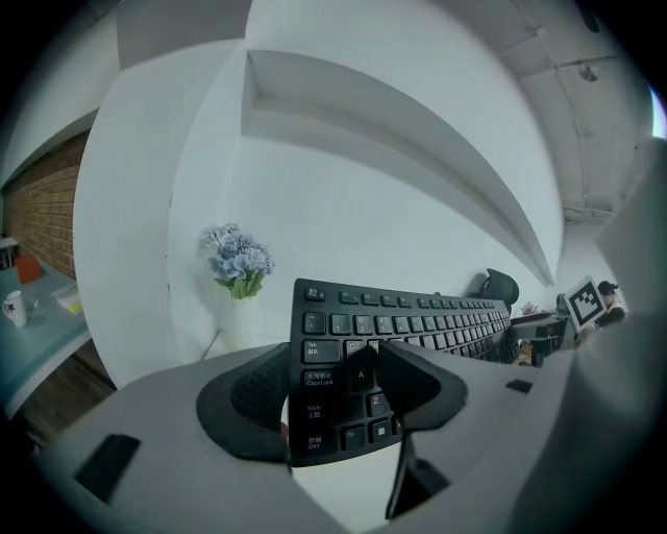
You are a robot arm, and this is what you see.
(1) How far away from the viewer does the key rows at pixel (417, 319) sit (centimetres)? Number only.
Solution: 11.4
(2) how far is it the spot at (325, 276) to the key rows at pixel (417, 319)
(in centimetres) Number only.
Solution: 34.2
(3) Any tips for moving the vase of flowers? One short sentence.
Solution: Grip the vase gently by its body and keep it upright, without squeezing the flowers.
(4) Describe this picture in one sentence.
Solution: A wide fisheye view shows a gripper's two dark fingers on a black keyboard in a white-walled room, with blue flowers in a white vase behind it and a desk with a mug off to the left.
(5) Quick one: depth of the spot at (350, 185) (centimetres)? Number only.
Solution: 40.1
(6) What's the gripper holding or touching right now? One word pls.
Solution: Keyboard
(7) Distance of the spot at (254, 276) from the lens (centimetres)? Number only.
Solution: 28.6
